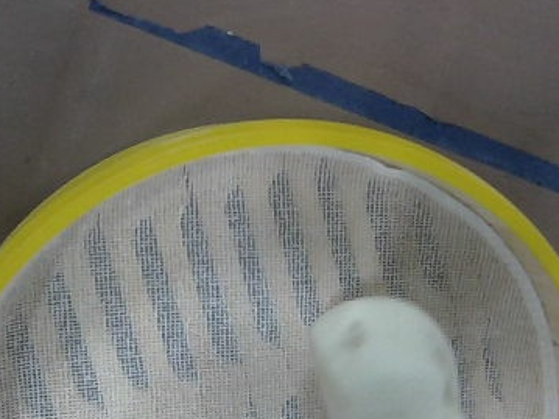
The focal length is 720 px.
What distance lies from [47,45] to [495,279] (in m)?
0.17

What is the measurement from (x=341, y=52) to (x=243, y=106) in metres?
0.04

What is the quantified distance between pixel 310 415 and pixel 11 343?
10.7 centimetres

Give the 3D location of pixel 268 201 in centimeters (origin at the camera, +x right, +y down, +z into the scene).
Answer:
(-0.4, -0.2, 23.7)

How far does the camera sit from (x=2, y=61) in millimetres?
237

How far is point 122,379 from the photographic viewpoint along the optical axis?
23.8 centimetres

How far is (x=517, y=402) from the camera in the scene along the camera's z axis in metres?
0.26

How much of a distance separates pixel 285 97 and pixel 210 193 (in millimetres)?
53

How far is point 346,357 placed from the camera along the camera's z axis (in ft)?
0.82

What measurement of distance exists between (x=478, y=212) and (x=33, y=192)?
147 mm

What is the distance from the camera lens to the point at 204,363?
245mm

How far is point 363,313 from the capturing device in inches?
9.91

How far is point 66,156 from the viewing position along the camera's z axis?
9.64 inches

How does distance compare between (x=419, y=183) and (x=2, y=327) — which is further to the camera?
(x=419, y=183)

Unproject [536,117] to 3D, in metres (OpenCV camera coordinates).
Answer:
(0.098, -0.035, 0.288)

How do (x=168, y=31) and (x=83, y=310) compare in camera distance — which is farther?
(x=168, y=31)

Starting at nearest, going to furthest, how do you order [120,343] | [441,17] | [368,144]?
[368,144], [120,343], [441,17]

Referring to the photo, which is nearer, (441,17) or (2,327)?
(2,327)

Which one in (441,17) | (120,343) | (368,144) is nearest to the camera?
(368,144)

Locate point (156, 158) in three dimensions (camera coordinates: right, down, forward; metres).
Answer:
(-0.033, -0.014, 0.190)

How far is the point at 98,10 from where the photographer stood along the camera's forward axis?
243 mm

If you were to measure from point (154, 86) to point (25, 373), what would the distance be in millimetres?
106

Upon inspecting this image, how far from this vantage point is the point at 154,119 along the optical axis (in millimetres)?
251
